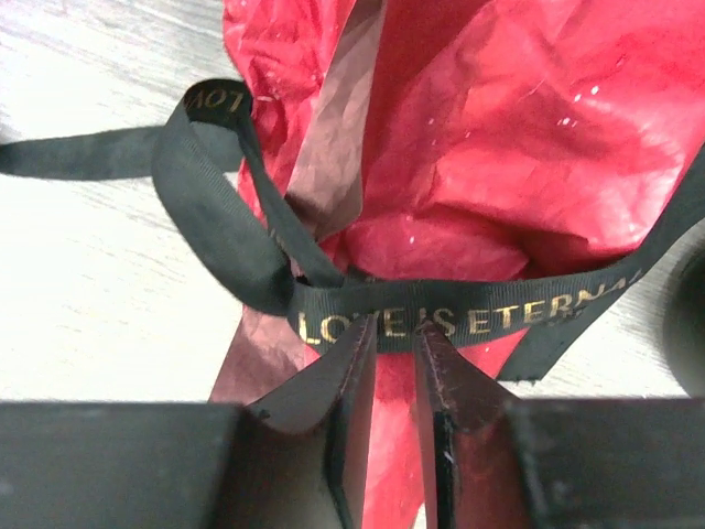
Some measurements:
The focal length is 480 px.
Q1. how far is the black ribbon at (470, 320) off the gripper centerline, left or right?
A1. 0.024m to the right.

